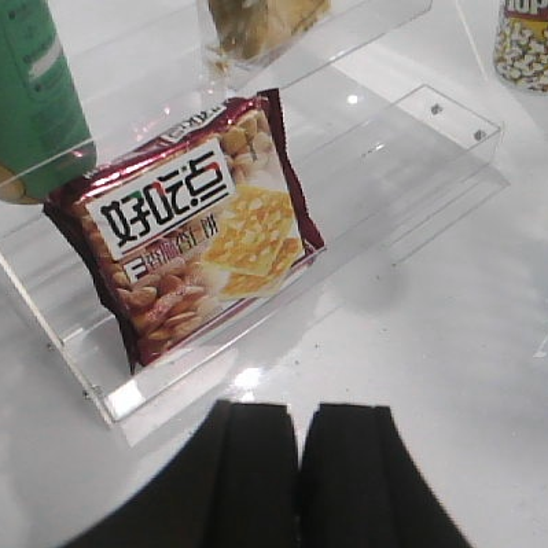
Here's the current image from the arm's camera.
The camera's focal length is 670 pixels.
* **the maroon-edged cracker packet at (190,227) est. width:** 13 cm
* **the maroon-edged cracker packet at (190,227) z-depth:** 37 cm
